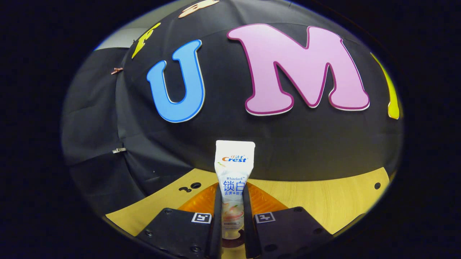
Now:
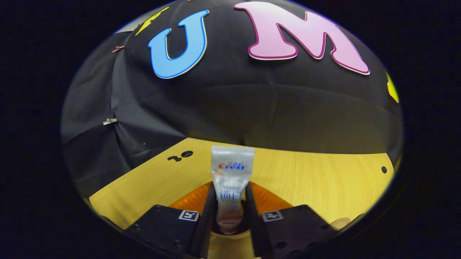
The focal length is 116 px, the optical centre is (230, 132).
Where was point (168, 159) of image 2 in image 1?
[179, 189]
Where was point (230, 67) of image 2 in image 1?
[229, 118]
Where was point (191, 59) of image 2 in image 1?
[192, 107]
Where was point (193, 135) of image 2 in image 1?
[200, 167]
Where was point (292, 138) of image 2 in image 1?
[287, 174]
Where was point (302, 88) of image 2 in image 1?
[295, 137]
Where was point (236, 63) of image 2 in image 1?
[234, 115]
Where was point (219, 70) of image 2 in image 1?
[220, 121]
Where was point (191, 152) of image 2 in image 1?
[199, 184]
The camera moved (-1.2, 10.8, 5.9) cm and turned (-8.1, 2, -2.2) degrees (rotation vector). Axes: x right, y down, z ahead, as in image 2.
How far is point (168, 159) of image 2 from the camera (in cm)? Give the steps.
Same point in image 1: (179, 189)
Lens distortion: too large to triangulate
Estimated depth ≈ 39.0 cm
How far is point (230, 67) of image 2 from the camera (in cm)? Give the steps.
Same point in image 1: (229, 118)
Lens distortion: too large to triangulate
Estimated depth ≈ 26.7 cm
